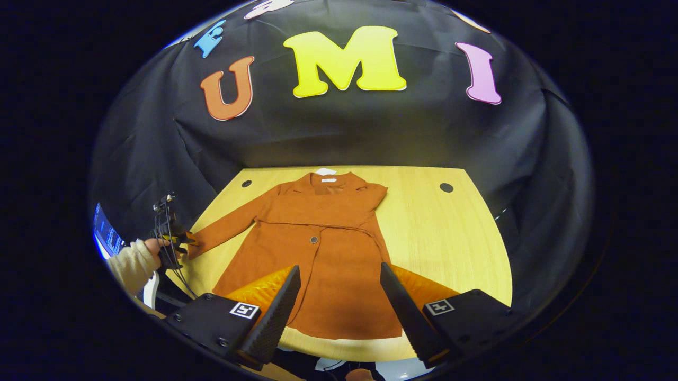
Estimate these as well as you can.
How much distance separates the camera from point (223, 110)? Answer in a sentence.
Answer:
I'd estimate 51.9 cm.
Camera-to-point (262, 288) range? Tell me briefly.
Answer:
About 9.5 cm from the camera.
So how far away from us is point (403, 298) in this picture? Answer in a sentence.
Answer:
It's about 8.5 cm away.
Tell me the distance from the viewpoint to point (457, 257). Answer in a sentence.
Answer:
Point (457, 257) sits about 32.7 cm away.
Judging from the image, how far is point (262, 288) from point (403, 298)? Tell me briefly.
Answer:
~9.7 cm
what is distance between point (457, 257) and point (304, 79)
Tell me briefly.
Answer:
74.5 cm or so.
